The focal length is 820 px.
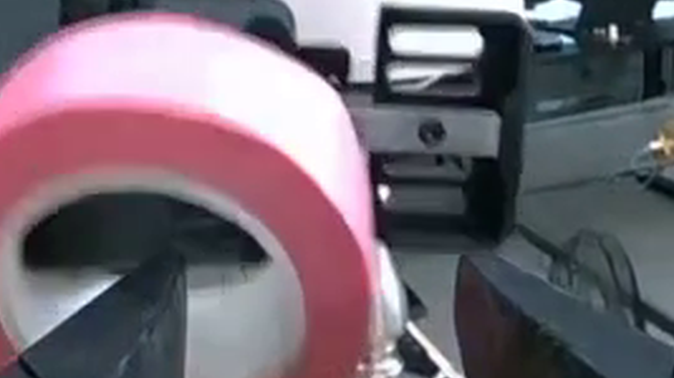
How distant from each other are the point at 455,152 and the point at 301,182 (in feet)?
0.310

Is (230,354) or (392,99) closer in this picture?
(230,354)

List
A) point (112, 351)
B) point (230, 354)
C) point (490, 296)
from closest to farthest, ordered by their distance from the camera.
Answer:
point (112, 351) → point (490, 296) → point (230, 354)

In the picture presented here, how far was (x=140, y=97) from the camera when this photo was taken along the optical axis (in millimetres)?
98

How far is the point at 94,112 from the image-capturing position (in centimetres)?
9.8

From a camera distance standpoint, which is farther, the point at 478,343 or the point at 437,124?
the point at 437,124

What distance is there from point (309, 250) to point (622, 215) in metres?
3.565

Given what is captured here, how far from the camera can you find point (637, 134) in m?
4.367

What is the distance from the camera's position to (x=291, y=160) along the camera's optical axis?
0.333 feet

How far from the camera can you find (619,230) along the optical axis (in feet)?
10.960

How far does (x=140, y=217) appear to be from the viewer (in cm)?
13.0

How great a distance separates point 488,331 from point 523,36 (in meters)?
0.105

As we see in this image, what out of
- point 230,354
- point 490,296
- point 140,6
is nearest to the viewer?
point 490,296

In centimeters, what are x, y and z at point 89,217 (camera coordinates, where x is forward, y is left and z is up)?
(12.6, 3.9, -0.5)

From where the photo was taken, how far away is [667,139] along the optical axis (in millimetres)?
4195

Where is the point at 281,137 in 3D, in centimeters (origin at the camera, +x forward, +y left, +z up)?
(10.3, 0.7, 0.7)

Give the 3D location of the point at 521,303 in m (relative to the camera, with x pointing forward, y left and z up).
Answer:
(0.091, -0.019, -0.012)

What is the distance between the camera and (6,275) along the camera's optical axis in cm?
11.2

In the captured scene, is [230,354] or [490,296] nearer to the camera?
[490,296]

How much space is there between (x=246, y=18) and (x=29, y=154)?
7.8cm

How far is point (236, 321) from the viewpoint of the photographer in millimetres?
120

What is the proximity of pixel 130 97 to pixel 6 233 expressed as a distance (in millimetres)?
29
